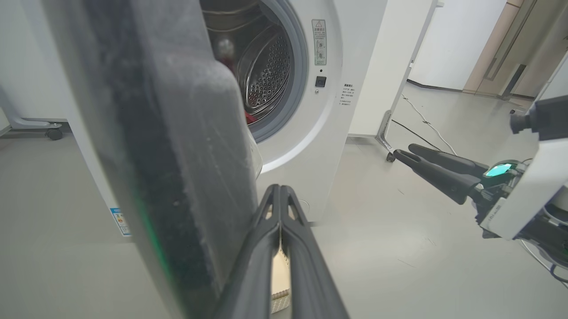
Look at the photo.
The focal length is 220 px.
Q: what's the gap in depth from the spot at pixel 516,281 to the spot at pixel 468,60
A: about 1.764 m
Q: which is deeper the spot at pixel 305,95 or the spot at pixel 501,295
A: the spot at pixel 501,295
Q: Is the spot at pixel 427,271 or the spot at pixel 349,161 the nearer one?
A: the spot at pixel 427,271
